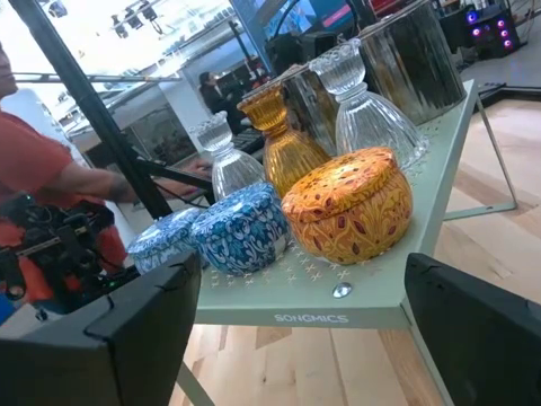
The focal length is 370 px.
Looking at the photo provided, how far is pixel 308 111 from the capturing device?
370mm

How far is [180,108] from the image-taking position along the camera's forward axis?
4042 millimetres

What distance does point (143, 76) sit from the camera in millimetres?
3914

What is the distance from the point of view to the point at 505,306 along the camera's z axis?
7.1 cm

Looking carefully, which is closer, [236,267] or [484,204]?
[236,267]

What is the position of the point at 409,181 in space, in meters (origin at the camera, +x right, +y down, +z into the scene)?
(0.100, -0.016, 0.263)

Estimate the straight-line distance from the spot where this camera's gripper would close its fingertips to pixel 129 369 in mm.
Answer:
58

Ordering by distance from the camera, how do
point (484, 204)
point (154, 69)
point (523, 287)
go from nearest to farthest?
point (523, 287)
point (484, 204)
point (154, 69)

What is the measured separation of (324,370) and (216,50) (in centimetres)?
412.0

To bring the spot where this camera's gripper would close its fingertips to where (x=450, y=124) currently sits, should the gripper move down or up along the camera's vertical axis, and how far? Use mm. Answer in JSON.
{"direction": "up", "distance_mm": 87}

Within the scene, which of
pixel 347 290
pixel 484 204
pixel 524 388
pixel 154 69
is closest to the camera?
pixel 524 388

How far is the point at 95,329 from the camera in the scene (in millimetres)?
61

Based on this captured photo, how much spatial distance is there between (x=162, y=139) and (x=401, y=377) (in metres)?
4.08

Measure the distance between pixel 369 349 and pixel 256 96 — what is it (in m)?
0.25

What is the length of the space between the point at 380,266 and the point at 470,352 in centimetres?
11.2

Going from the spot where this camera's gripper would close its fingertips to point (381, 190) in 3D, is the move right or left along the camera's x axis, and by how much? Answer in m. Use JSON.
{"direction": "right", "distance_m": 0.046}

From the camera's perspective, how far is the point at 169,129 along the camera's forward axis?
4054 millimetres

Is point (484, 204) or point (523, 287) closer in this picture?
point (523, 287)

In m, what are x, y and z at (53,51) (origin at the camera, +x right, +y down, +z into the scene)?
(-0.411, -0.287, 0.685)

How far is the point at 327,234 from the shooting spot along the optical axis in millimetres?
190

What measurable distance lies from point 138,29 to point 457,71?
13.650ft

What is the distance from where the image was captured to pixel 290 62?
0.66 meters

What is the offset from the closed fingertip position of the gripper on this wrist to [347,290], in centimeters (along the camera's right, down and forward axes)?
(2.9, 2.5, 7.5)

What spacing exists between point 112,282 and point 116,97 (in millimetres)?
3513

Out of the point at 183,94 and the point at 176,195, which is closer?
the point at 176,195

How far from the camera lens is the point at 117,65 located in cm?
384.9

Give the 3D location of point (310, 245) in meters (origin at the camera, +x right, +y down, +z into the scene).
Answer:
(0.022, 0.023, 0.201)
